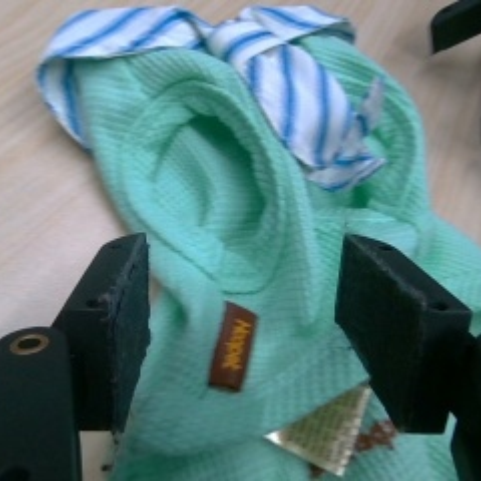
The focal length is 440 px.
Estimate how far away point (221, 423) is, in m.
0.122
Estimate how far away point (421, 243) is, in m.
0.158
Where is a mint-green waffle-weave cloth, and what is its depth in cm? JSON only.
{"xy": [245, 227], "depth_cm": 15.6}
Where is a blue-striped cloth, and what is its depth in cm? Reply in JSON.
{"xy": [323, 125], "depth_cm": 15.6}
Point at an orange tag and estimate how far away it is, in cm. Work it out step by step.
Position in the image: (231, 355)
Endpoints: (224, 387), (242, 307)
Apparent span = √((242 - 224)² + (387 - 307)²) = 82 px
Real span ≈ 2.5 cm
Distance = focal length × real span / apparent span = 440 × 2.5 / 82 = 13.4 cm
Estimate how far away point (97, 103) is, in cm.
15.9
